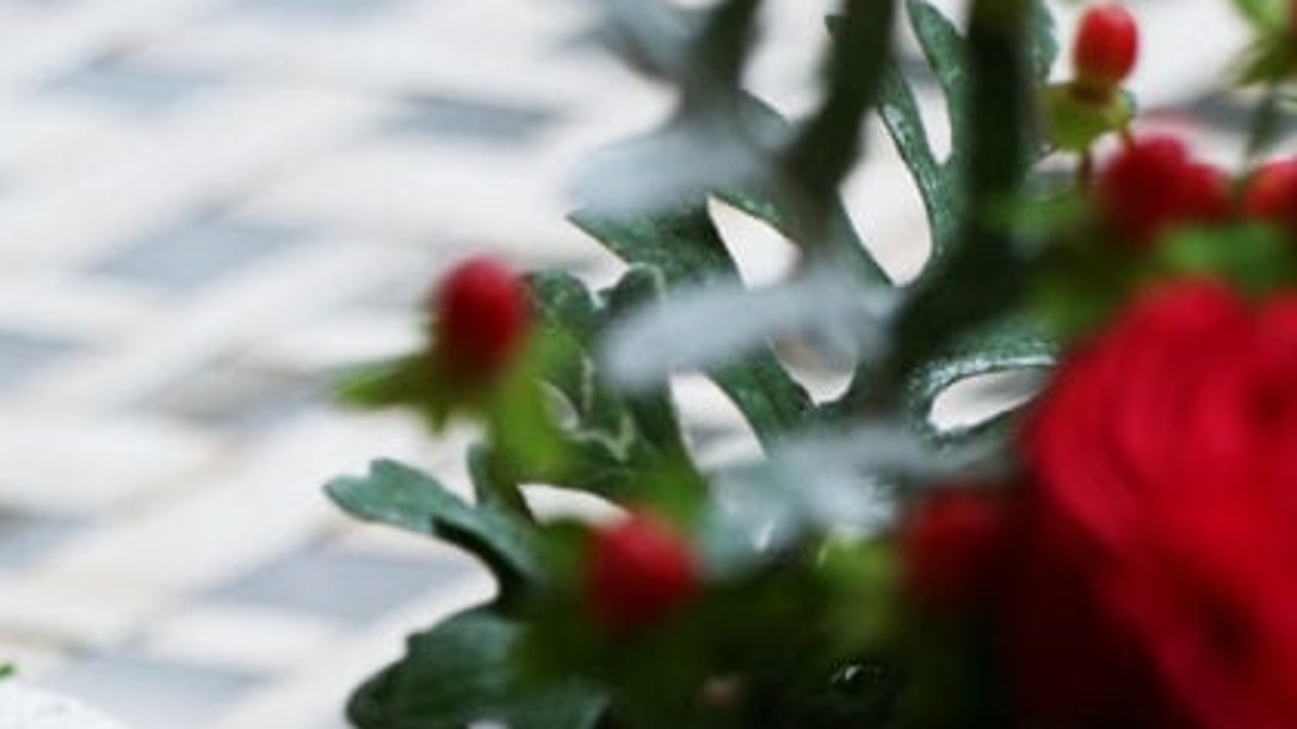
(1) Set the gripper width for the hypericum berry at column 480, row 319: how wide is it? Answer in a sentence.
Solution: From the image, the width of the hypericum berry at column 480, row 319 is estimated at 0.9 cm.
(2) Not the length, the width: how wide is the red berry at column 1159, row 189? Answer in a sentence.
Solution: Side to side, the width of the red berry at column 1159, row 189 is about 1.0 cm.
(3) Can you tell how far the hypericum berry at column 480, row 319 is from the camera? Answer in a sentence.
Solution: The hypericum berry at column 480, row 319 appears at a camera distance of 51.9 cm.
